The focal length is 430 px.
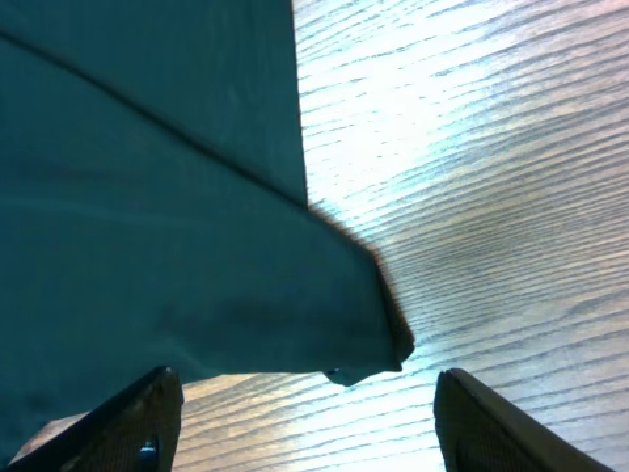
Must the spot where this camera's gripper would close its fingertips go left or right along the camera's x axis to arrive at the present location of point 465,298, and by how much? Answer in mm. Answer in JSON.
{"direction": "right", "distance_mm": 85}

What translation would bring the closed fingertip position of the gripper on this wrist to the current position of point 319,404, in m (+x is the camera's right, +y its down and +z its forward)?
(0.005, 0.073, 0.176)

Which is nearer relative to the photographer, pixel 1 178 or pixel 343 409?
pixel 343 409

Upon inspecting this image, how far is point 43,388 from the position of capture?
1.064ft

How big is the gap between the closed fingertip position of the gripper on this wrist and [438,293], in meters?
0.160

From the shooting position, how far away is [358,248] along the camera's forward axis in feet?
0.797

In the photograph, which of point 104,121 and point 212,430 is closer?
point 104,121

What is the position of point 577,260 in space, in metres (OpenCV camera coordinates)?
(0.134, 0.012, 0.218)

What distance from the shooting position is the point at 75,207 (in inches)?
11.16

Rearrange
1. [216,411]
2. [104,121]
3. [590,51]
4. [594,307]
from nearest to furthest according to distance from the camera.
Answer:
1. [590,51]
2. [594,307]
3. [104,121]
4. [216,411]

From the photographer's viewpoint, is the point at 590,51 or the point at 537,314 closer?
the point at 590,51

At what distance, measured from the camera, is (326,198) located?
0.243 m

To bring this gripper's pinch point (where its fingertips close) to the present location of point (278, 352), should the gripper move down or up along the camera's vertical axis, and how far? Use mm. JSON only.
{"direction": "down", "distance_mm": 38}

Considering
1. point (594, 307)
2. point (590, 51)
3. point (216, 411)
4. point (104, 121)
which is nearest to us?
point (590, 51)

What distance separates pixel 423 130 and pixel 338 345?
0.132 metres

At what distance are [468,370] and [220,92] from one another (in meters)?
0.214

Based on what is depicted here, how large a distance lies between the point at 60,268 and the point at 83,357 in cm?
6.8

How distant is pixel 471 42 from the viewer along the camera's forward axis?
210 mm

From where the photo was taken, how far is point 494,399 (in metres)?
0.076

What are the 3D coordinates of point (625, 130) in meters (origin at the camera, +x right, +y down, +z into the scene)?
(0.147, -0.050, 0.202)

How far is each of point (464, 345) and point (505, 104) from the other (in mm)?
131

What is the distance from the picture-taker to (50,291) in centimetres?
30.3

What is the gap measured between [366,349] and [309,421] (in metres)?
0.068

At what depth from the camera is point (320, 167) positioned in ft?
0.791

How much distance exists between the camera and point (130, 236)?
0.278 m

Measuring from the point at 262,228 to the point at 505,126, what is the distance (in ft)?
0.466

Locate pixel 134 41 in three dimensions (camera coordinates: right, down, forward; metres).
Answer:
(-0.108, -0.117, 0.251)
